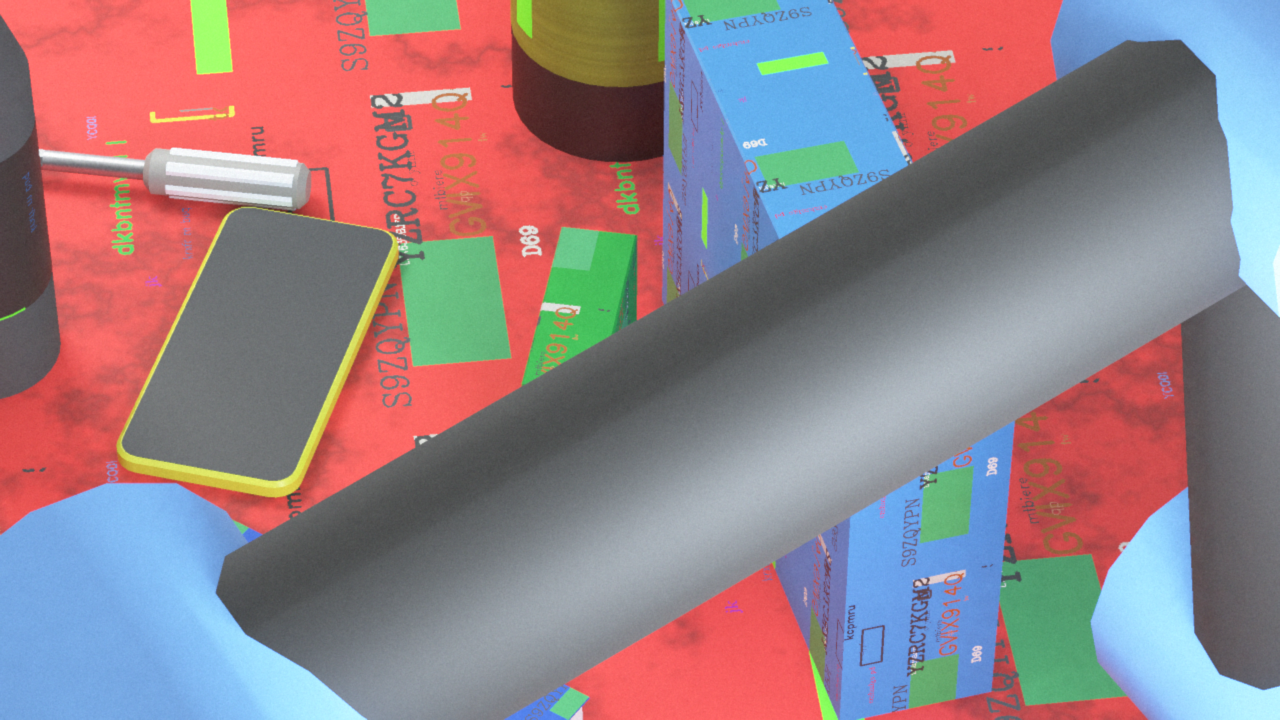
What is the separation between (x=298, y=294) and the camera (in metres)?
1.765

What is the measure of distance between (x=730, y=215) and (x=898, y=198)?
19.23 inches

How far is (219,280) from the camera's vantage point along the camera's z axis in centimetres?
177.1

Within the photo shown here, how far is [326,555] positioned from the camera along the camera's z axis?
1.112 metres

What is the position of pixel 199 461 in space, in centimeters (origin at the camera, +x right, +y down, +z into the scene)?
(-16.5, 3.8, 169.8)

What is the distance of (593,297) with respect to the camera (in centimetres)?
167.3

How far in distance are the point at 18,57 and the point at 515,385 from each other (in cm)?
23.3

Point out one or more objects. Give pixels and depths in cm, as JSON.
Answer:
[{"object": "screwdriver", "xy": [199, 175], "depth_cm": 180.3}]

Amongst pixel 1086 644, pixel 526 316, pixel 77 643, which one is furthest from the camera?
pixel 526 316

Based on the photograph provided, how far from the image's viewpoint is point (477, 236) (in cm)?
180.3

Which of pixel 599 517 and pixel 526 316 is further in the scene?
pixel 526 316

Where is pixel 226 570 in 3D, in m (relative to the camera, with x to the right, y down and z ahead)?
(-0.102, 0.052, 1.120)

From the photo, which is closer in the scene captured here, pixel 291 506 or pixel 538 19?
pixel 291 506

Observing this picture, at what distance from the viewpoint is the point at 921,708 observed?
1.620 meters

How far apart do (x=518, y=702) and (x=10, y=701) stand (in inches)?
4.96

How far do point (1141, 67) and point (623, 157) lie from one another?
692 mm

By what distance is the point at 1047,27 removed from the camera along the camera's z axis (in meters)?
1.900

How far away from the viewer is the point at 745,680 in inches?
64.16
